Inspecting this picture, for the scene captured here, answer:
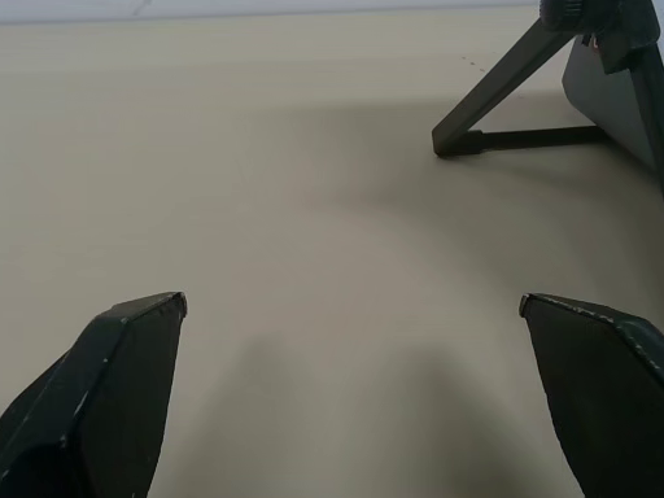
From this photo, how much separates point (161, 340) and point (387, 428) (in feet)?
0.188

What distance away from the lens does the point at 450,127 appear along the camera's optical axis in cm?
19.8

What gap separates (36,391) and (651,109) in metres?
0.136

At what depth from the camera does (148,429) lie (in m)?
0.077

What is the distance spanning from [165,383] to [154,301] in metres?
0.014

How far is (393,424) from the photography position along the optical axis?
11.6 centimetres

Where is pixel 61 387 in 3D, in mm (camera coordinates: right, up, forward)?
(-34, -17, 62)

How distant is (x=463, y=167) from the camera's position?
0.725 ft

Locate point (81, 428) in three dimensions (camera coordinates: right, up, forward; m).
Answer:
(-0.029, -0.021, 0.058)

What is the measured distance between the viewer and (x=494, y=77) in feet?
0.572

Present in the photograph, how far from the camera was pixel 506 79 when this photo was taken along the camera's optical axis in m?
0.170

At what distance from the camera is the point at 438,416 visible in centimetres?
11.8

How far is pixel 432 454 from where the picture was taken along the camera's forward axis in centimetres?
11.0

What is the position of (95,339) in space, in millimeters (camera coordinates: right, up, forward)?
(-33, -12, 69)

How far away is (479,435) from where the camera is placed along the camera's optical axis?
0.113 meters

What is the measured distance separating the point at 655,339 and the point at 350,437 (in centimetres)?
6.5

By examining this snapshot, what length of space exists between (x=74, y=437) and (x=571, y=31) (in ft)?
0.469
